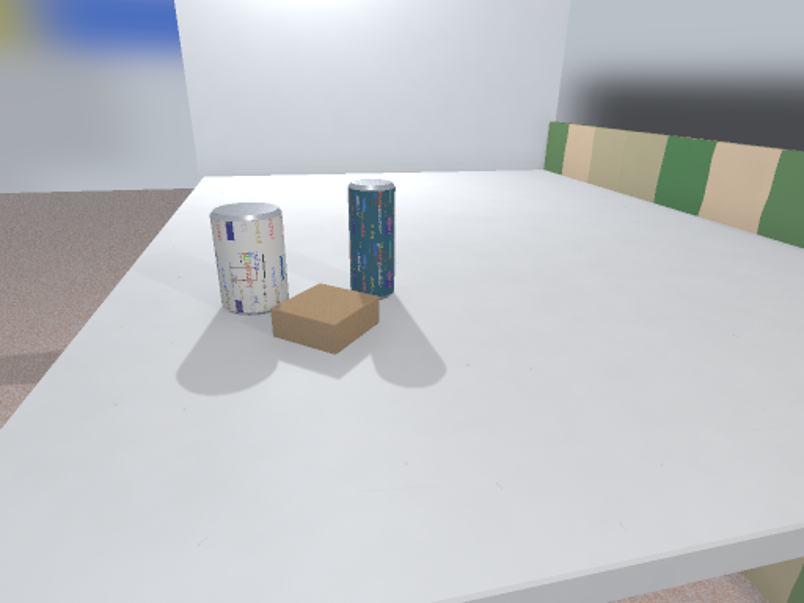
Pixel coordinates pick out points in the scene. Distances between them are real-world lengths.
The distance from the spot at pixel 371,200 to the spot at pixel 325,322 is 6.1 inches.
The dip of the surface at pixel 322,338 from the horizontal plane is 90 degrees.
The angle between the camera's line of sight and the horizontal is 23 degrees.
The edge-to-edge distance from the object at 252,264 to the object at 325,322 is 1.5 inches.
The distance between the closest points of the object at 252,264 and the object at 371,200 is 2.9 inches.
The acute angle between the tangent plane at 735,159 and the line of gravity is 0 degrees.
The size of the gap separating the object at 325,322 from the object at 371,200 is 1.7 inches.
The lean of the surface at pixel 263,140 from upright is 0 degrees.
